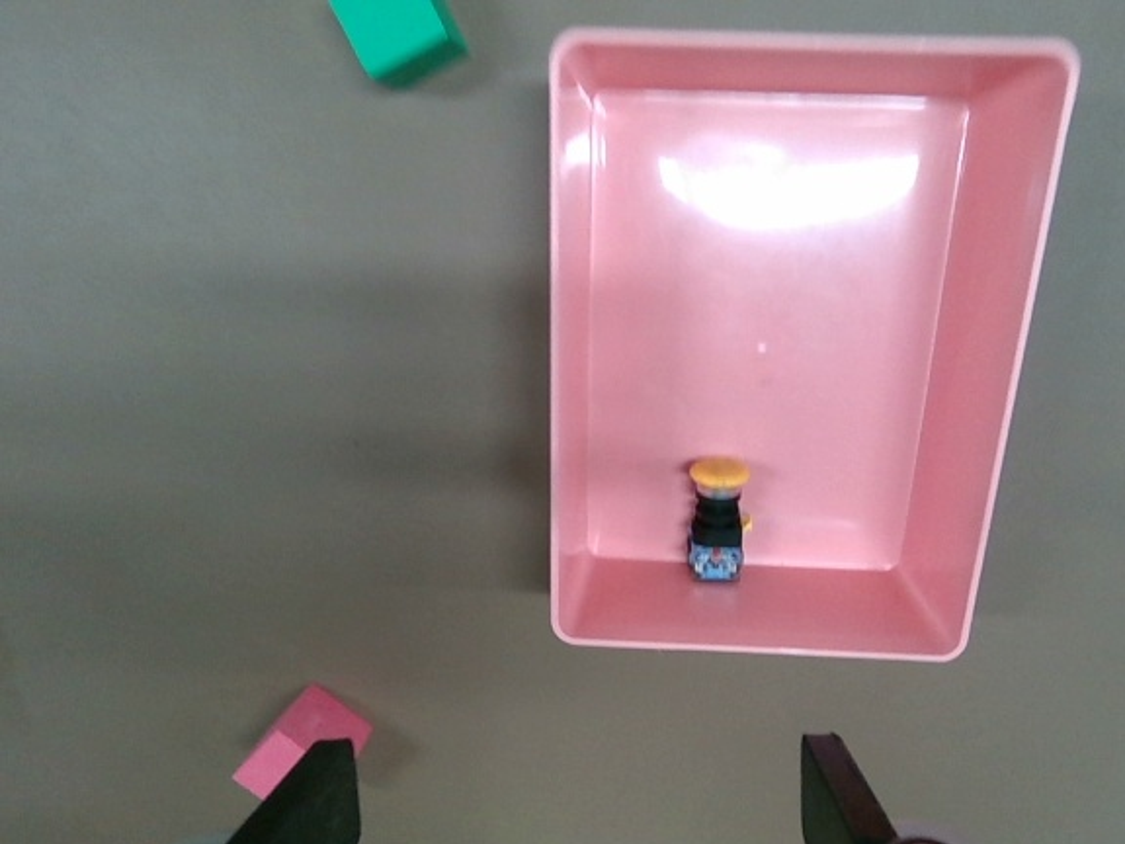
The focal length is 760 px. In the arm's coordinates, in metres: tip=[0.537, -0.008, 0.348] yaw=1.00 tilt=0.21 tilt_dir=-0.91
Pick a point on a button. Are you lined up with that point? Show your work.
Button: pixel (717, 522)
Spot straight below the gripper: (645, 396)
Error right in the picture: about 0.048 m
Error up in the picture: about -0.078 m
Picture right, in the arm's axes = (cos(yaw), sin(yaw)) = (cos(1.00), sin(1.00)) = (0.540, 0.841)
Picture up, in the arm's axes = (-sin(yaw), cos(yaw)) = (-0.841, 0.540)
Move = error right * picture right + error up * picture up = 0.048 * (0.540, 0.841) + (-0.078) * (-0.841, 0.540) = (0.092, -0.002) m
New position = tip + move = (0.537, -0.008) + (0.092, -0.002) = (0.629, -0.010) m
Distance to move = sqrt(0.092^2 + (-0.002)^2) = 0.092 m
Lined up (within 0.02 m)? 0.092 >= 0.02, so no
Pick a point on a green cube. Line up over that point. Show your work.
Green cube: pixel (401, 34)
Spot straight below the gripper: (645, 396)
Error right in the picture: about -0.126 m
Error up in the picture: about 0.205 m
Picture right, in the arm's axes = (cos(yaw), sin(yaw)) = (cos(1.00), sin(1.00)) = (0.540, 0.841)
Picture up, in the arm's axes = (-sin(yaw), cos(yaw)) = (-0.841, 0.540)
Move = error right * picture right + error up * picture up = -0.126 * (0.540, 0.841) + 0.205 * (-0.841, 0.540) = (-0.240, 0.005) m
New position = tip + move = (0.537, -0.008) + (-0.240, 0.005) = (0.297, -0.003) m
Distance to move = sqrt((-0.240)^2 + 0.005^2) = 0.240 m
Lined up before the move (within 0.02 m)? 0.240 >= 0.02, so no
